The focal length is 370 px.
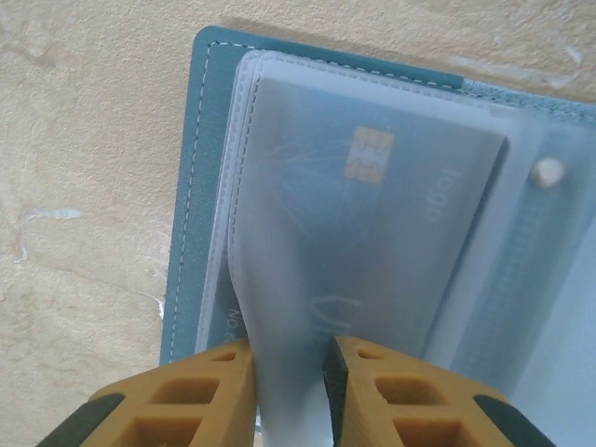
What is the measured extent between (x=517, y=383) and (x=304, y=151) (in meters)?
0.08

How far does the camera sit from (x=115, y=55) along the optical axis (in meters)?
0.09

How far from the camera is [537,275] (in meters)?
0.09

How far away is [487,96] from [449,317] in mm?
51

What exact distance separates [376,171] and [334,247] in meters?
0.02

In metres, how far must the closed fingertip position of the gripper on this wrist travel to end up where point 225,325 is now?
0.02

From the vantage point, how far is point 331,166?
0.08 meters

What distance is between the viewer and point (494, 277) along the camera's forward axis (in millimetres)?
86

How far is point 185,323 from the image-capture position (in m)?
0.10

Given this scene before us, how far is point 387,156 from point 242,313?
50 millimetres

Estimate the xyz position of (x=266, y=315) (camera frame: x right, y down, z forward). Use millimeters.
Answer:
(-7, 22, 87)

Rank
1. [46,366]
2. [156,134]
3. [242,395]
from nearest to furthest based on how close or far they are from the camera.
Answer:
1. [242,395]
2. [156,134]
3. [46,366]

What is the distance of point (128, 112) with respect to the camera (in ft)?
0.31

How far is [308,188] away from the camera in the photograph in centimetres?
8.3

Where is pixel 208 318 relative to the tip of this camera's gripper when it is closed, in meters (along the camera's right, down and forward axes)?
(-0.025, -0.007, 0.007)

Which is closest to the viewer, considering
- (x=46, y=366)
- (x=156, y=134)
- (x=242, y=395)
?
(x=242, y=395)

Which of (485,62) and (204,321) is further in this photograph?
(204,321)

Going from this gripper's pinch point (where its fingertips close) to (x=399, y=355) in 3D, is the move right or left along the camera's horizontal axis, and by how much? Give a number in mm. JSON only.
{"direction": "right", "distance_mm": 22}

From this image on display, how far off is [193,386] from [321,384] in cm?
3.5

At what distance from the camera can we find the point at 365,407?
6.1 centimetres

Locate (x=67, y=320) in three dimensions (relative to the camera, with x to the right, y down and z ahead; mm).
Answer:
(-71, 31, 113)

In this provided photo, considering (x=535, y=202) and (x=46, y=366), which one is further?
(x=46, y=366)

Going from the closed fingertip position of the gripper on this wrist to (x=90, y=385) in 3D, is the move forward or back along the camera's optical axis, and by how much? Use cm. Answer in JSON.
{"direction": "forward", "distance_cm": 2.4}

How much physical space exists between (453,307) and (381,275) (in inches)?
0.79

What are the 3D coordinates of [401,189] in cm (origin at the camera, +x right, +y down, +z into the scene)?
(2.3, -0.7, 8.1)

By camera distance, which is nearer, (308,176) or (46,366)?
(308,176)

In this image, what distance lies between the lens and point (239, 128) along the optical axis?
0.08m
